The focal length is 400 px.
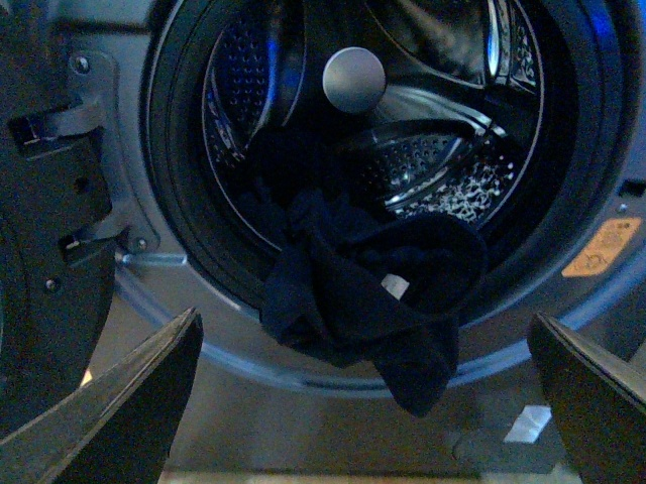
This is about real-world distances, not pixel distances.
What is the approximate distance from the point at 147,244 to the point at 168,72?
4.97 inches

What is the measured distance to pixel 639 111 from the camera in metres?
0.268

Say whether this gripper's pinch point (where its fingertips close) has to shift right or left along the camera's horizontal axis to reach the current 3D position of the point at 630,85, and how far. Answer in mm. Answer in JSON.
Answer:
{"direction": "right", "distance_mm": 194}

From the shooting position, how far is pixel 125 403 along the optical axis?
0.222ft

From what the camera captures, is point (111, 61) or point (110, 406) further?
point (111, 61)

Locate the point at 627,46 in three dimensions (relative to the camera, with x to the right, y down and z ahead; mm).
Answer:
(194, -128, 254)

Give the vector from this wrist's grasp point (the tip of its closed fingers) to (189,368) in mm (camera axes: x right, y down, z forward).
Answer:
(-41, 9, -10)

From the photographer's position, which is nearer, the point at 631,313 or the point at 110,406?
the point at 110,406

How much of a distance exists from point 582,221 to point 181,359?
35.0 centimetres

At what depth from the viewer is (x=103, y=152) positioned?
266 mm

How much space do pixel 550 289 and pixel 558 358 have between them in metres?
0.324

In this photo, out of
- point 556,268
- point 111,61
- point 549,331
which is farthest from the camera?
point 556,268

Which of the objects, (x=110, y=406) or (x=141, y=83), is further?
(x=141, y=83)

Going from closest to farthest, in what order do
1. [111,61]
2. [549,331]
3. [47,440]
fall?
[47,440]
[549,331]
[111,61]

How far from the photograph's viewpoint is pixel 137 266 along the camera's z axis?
32.4 centimetres

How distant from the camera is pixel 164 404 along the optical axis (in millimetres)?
81

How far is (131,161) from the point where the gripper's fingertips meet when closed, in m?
0.236

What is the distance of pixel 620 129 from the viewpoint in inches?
11.17

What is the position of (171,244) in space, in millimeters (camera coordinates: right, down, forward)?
(-118, -3, 313)

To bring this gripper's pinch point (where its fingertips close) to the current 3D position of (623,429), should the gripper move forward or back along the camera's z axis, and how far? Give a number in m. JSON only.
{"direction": "back", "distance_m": 0.031}

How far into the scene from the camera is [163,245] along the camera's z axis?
0.311m

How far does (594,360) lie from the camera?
0.078 meters

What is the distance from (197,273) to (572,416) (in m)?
0.295

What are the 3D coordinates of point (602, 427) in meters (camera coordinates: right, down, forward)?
(0.052, 0.034, 0.075)

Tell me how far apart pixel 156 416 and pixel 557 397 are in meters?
0.084

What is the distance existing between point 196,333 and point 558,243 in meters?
0.345

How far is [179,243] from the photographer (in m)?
0.315
